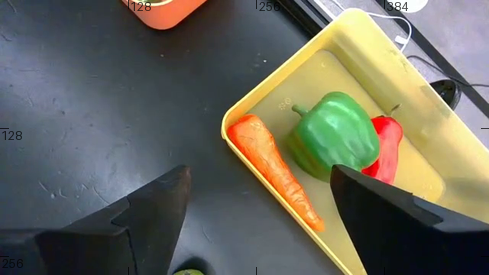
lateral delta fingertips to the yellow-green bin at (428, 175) Right by 21.4cm
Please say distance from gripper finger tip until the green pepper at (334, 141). 12.6cm
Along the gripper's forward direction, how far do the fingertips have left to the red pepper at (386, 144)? 14.3cm
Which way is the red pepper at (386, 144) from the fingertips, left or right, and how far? Right by 14.0cm
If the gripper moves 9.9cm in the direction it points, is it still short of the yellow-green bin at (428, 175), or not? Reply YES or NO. YES
